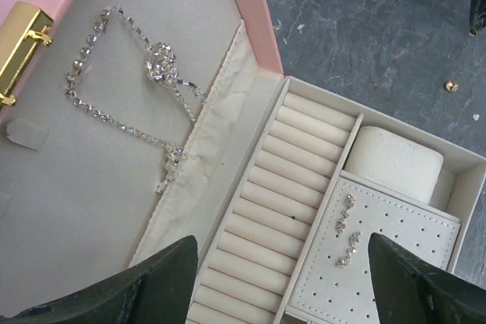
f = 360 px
Operator: Is the gripper to the left of the gold clasp at column 25, row 26 in the image?
(a) Yes
(b) No
Robot: (b)
Operator: how much to nudge the hand left or right for the pink jewellery box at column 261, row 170
I need it in meters.
Robot: left by 0.017 m
Operator: The pink jewellery box: how far in front of the fingers, along the direction the hand points?
(a) 0.202 m
(b) 0.378 m
(c) 0.108 m
(d) 0.058 m
Robot: (c)
Operator: How far does the gold clasp at column 25, row 26 lie from the point of view of this shot?
(a) 0.185 m
(b) 0.089 m
Robot: (b)
